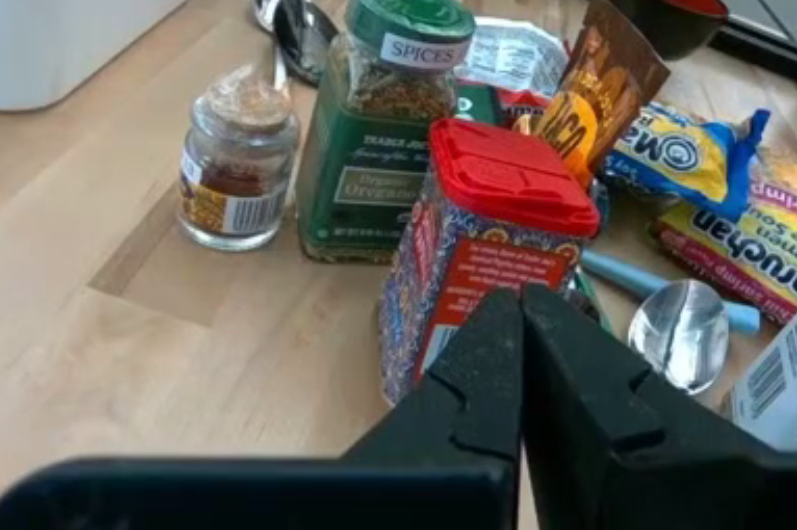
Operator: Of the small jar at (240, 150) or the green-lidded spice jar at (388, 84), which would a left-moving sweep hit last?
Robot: the small jar
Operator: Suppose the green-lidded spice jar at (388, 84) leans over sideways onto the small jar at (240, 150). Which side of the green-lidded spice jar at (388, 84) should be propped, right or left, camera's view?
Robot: left
